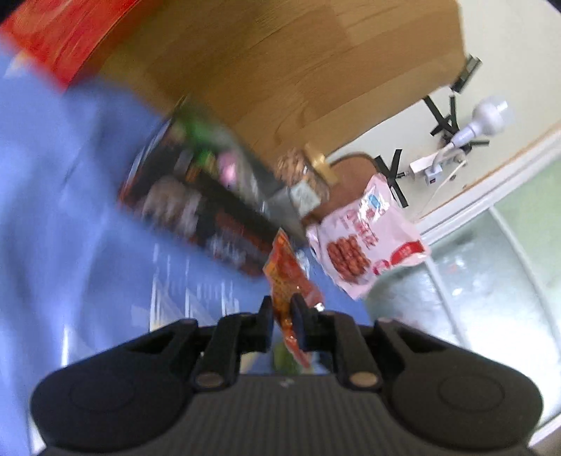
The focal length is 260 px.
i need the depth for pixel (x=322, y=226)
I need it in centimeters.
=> 59 centimeters
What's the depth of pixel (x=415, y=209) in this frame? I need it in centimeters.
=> 70 centimeters
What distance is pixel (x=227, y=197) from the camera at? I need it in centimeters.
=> 22 centimeters
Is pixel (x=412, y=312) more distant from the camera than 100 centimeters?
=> No
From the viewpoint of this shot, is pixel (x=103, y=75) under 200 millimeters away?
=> No
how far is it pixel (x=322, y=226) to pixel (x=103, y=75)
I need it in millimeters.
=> 526 millimeters
